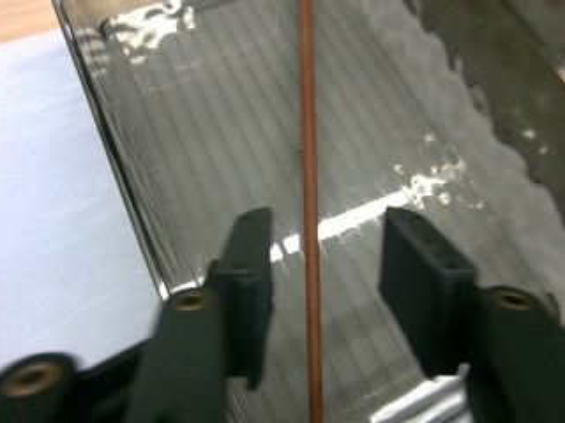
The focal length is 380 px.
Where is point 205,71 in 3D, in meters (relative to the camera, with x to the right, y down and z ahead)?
(-0.043, -0.079, 0.216)

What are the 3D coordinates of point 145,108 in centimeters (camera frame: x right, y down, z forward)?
(-7.2, -5.5, 20.6)

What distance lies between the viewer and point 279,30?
0.228 metres

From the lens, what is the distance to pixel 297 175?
0.194 metres

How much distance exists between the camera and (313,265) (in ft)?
0.577

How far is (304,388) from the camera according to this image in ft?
0.518

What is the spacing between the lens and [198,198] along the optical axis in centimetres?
18.8

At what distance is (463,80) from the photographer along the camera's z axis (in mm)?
176

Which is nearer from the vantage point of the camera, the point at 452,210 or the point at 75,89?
the point at 452,210

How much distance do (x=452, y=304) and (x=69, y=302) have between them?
0.535 ft

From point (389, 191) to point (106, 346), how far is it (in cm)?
14.9

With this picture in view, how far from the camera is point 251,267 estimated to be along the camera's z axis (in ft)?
0.257

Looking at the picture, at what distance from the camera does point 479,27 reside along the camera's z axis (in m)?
0.156

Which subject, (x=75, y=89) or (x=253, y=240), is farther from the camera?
(x=75, y=89)

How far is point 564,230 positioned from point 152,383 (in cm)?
21.1

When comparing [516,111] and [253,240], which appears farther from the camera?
[516,111]

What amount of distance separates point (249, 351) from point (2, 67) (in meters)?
0.228
